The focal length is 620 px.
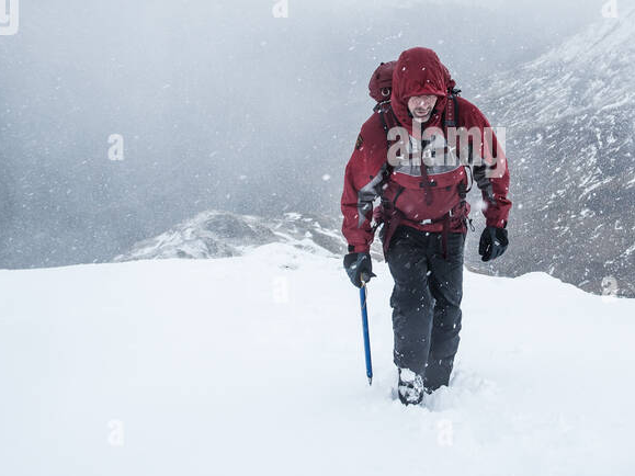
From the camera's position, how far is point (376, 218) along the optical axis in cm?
449

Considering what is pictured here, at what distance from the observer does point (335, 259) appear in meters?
11.0

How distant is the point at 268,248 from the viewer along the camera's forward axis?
35.4 ft

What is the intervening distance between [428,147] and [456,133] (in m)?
0.24

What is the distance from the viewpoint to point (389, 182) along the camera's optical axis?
422cm

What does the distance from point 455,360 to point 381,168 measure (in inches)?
74.0

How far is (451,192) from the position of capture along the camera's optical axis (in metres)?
4.11

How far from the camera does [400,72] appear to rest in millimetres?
3997

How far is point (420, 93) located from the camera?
13.1 feet

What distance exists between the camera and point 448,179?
412 cm

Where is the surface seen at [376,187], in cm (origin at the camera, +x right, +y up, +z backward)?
(44, 36, -424)

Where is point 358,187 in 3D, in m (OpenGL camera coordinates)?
(0.32, 0.37, -4.34)

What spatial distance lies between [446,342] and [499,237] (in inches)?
36.3

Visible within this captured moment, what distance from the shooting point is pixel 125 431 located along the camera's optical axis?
4133 millimetres

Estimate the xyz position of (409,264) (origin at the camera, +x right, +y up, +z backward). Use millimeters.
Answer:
(666, -173, -4217)
